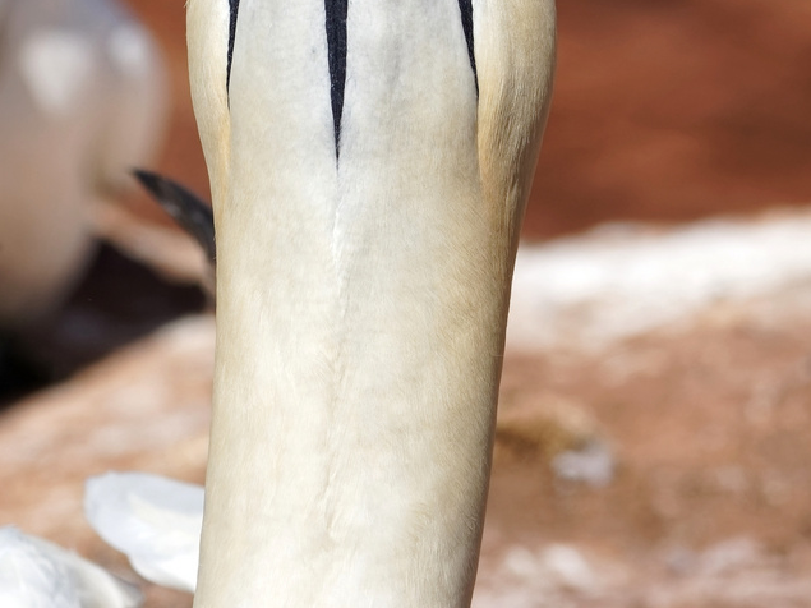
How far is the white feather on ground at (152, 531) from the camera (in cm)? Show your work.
Edges: (84, 507), (203, 507)
Real size ≈ 2.4 cm
Size in the image = 203 - 84 = 119 px
Focal length ≈ 11290 px
Depth = focal length · real size / size in the image = 11290 · 2.4 / 119 = 227.7 cm
